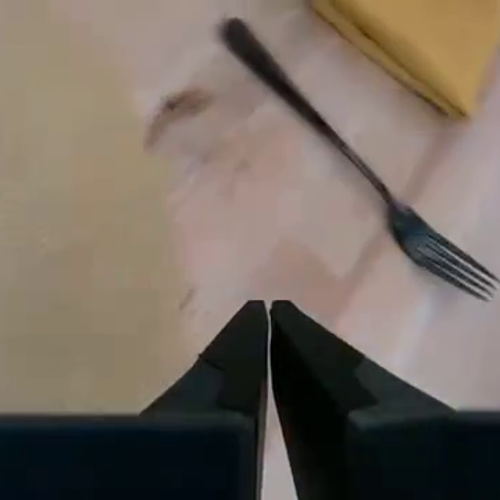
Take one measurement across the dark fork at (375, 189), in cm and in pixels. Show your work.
Real size ≈ 21.4 cm
Edges: (221, 34), (484, 299)
Apparent size = √((484 − 221)² + (299 − 34)²) = 373 px
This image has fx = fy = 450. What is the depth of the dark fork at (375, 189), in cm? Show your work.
Distance from the camera = focal length × real size ÷ apparent size = 450 × 21.4 ÷ 373 = 25.8 cm
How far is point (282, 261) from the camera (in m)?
0.220
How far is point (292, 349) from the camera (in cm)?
7.9
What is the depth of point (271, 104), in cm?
24.1
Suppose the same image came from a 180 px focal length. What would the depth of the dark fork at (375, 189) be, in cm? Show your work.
Distance from the camera = focal length × real size ÷ apparent size = 180 × 21.4 ÷ 373 = 10.3 cm
